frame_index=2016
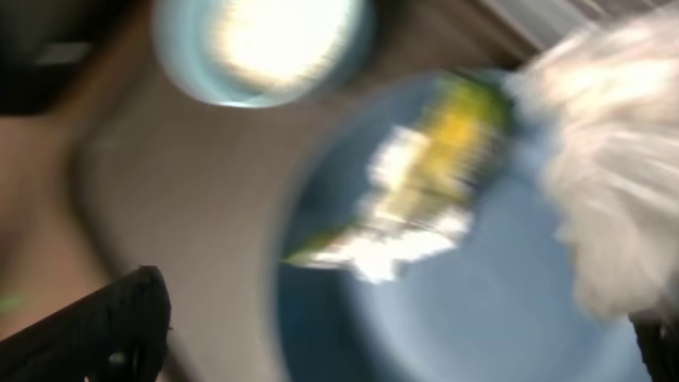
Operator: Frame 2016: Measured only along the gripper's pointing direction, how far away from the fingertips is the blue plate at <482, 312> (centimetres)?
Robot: 11.5
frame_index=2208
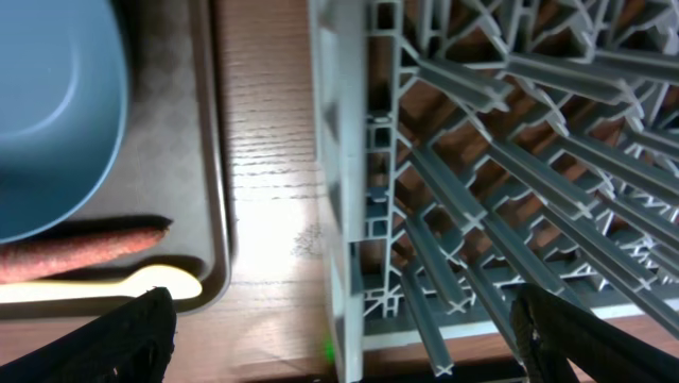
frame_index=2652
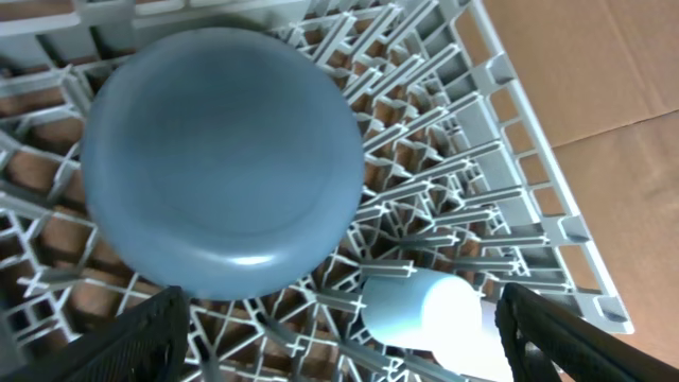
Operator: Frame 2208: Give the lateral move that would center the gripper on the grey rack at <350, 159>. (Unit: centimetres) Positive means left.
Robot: -0.5
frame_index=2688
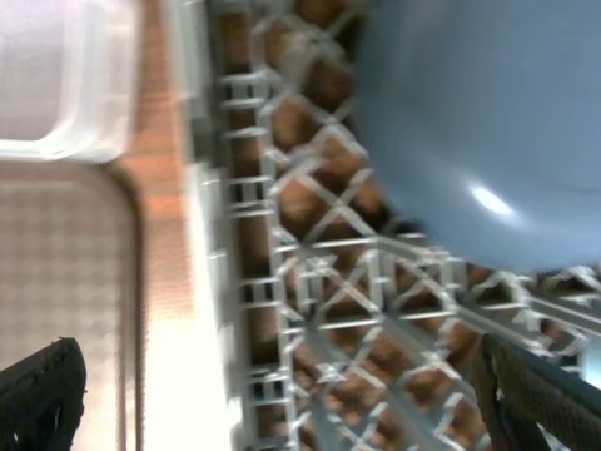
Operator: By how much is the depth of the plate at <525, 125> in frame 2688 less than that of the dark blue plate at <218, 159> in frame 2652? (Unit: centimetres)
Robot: 3.1
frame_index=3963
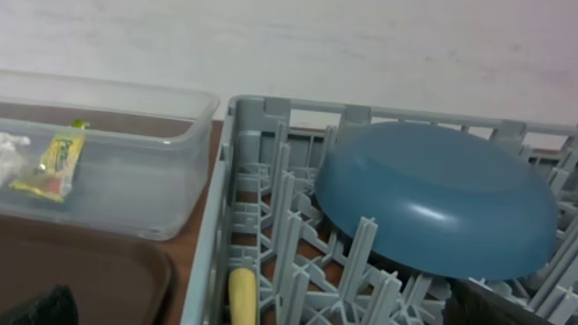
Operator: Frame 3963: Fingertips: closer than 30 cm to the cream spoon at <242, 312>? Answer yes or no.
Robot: Yes.
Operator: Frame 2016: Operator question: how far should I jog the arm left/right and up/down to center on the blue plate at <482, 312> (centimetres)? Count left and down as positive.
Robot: (-4.8, 11.7)
